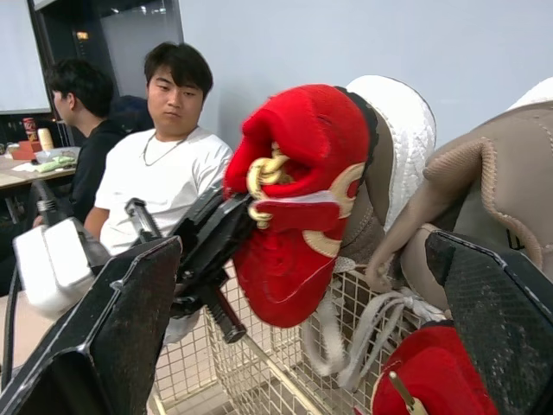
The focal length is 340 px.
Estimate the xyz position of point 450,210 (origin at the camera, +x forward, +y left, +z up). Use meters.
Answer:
(0.171, -0.090, 0.001)

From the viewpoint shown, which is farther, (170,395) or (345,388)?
(170,395)

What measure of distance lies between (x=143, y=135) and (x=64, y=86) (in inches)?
14.03

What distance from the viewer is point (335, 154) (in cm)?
15.5

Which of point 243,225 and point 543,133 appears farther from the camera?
point 243,225

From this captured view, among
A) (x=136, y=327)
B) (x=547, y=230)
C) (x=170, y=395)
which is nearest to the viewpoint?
(x=136, y=327)

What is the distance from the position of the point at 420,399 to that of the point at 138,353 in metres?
0.114

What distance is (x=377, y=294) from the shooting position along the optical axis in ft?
0.628

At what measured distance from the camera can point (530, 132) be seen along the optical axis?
0.420ft

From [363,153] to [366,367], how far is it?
12.3 centimetres

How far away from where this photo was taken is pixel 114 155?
1019 mm

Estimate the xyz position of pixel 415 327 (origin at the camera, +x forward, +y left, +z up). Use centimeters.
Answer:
(18.2, -7.6, -6.2)

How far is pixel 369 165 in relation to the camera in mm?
190

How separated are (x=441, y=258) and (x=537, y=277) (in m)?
0.028

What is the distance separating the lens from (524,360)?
64 millimetres

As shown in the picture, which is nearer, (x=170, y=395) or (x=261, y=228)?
(x=261, y=228)

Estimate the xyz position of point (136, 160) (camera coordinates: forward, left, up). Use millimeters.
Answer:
(988, 402, 151)

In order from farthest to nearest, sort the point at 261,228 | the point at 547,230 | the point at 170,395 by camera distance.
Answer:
the point at 170,395 → the point at 261,228 → the point at 547,230

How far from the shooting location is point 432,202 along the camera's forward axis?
0.167m

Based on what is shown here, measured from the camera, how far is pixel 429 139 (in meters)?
0.193

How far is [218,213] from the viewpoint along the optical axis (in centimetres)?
19.0

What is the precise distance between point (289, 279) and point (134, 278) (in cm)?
13.2
